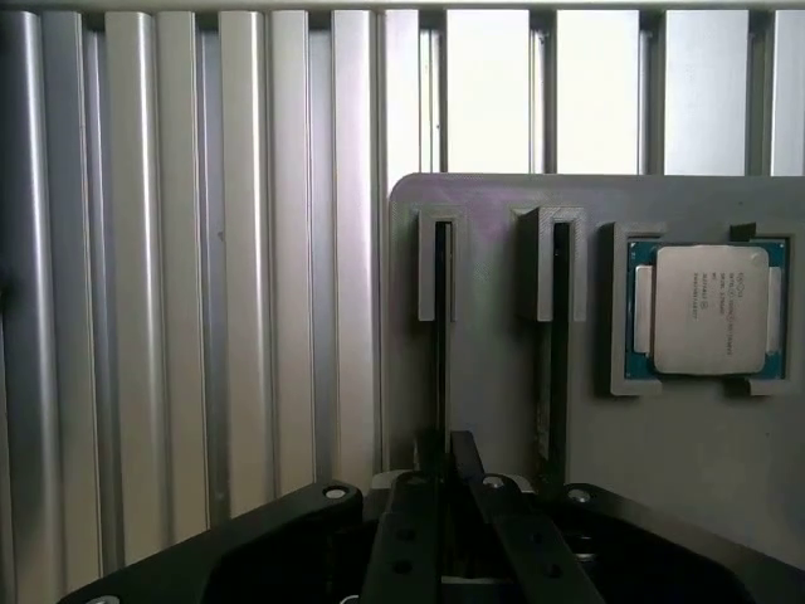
Looking at the picture, what's the actual width of the processor chip?
Answer:
3.8 cm wide.
Checking: how far is the processor chip at column 711, row 288 from the grey fixture plate at column 711, row 453?
Answer:
I get 6.2 cm.
Tell me the distance from the viewpoint to the grey fixture plate.
Answer:
It's roughly 17.6 cm from the lens.
